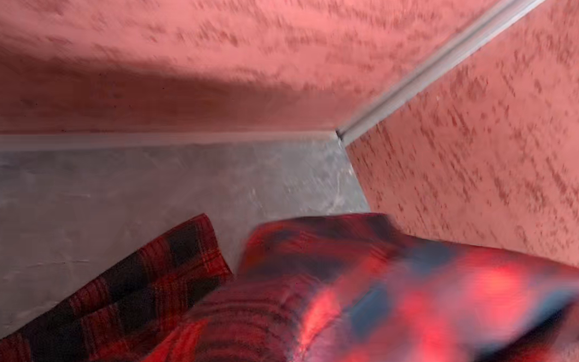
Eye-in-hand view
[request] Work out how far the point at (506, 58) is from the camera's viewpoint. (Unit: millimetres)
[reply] 638 millimetres.
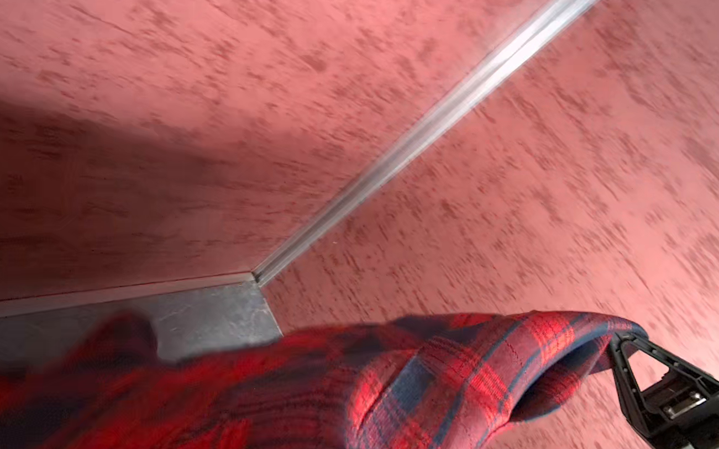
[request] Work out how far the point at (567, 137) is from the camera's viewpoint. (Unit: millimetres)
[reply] 663 millimetres.
